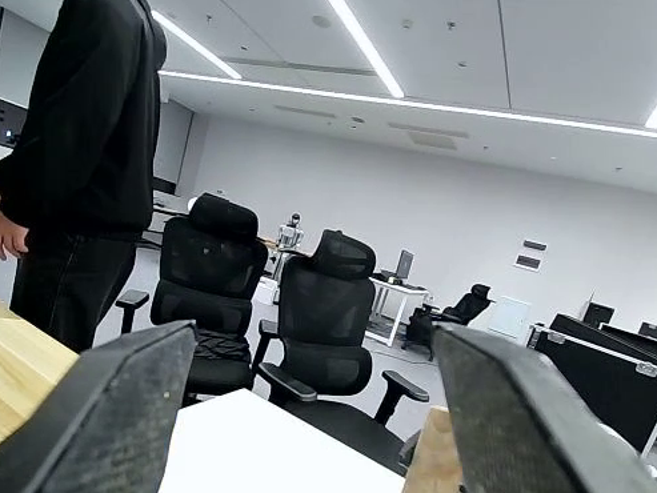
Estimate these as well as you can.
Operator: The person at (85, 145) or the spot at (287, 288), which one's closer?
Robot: Of the spot at (287, 288) and the person at (85, 145), the lower depth value goes to the person at (85, 145).
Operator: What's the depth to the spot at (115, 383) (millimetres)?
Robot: The spot at (115, 383) has a depth from the camera of 59 millimetres.
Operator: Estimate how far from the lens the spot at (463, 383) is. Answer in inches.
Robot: The z-distance from the camera to the spot at (463, 383) is 3.2 inches.
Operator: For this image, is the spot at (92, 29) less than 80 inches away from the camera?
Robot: yes
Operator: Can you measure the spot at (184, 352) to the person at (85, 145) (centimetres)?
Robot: The vector from the spot at (184, 352) to the person at (85, 145) has a length of 96.4 centimetres.
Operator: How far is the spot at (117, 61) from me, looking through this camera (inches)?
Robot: Along the camera's viewing axis, the spot at (117, 61) is 35.7 inches out.
